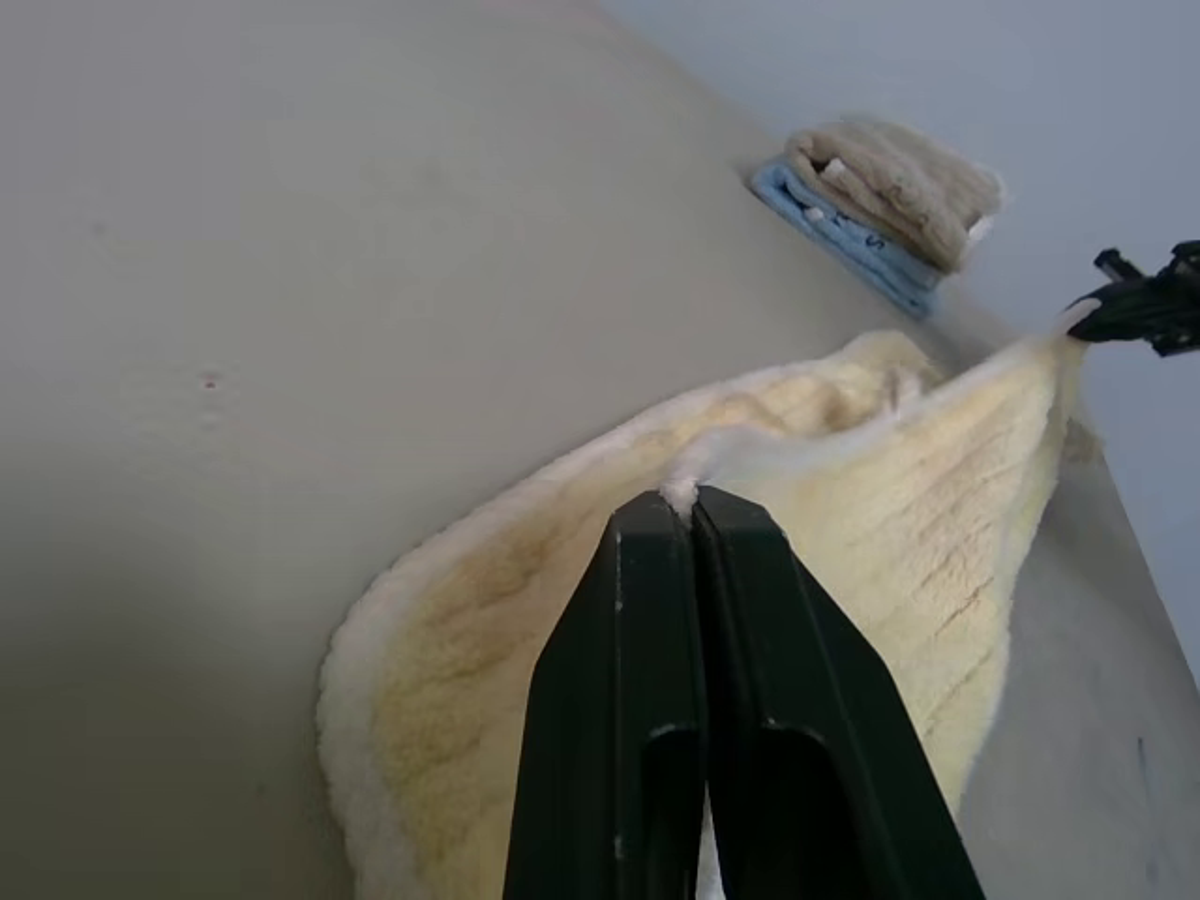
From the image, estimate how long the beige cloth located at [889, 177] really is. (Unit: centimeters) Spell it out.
thirteen centimetres

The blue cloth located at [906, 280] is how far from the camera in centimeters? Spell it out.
fifty-one centimetres

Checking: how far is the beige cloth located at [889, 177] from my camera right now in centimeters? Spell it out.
forty-eight centimetres

